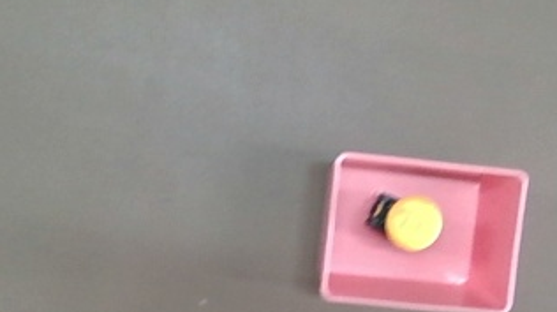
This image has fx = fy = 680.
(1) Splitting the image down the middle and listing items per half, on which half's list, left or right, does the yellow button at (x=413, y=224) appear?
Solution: Right.
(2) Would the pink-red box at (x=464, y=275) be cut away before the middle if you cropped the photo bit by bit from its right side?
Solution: Yes.
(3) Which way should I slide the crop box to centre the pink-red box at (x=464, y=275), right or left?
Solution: Right.
